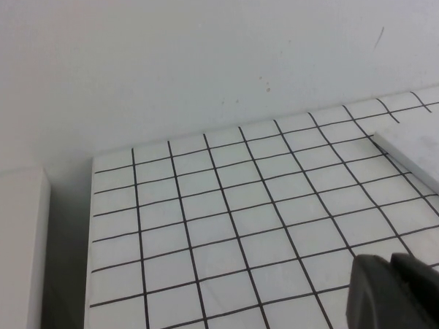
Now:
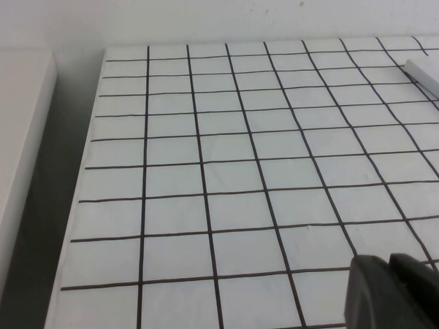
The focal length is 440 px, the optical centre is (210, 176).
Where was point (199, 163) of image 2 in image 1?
[194, 280]
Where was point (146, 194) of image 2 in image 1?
[148, 326]
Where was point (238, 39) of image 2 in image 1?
[214, 127]
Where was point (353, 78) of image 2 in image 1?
[327, 157]
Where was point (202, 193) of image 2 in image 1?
[200, 317]
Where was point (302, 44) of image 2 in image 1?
[274, 124]
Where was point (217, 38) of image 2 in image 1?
[195, 130]
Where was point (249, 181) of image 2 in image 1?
[242, 295]
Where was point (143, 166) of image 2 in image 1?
[142, 293]
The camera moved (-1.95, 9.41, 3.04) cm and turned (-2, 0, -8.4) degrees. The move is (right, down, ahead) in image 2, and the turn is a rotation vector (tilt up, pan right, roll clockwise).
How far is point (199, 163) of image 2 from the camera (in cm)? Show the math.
In image 1: (194, 280)
Lens distortion: small
Corrected for the turn = (194, 280) rotated by (2, 0, 8.4) degrees = (180, 261)
Disparity in y = 261 - 163 = 98 px
Pixels from centre = 261 - 176 = 85 px
Depth = (focal length · move down - pixels from centre · move ahead) / disparity = (440 · 9.41 - 85 · 3.04) / 98 = (4140.4 - 258.4) / 98 = 3882 / 98 = 39.6 cm
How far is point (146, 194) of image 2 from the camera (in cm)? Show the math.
In image 1: (148, 326)
Lens distortion: small
Corrected for the turn = (148, 326) rotated by (2, 0, 8.4) degrees = (129, 299)
Disparity in y = 299 - 194 = 105 px
Pixels from centre = 299 - 176 = 123 px
Depth = (focal length · move down - pixels from centre · move ahead) / disparity = (440 · 9.41 - 123 · 3.04) / 105 = (4140.4 - 373.92) / 105 = 3766.48 / 105 = 35.9 cm
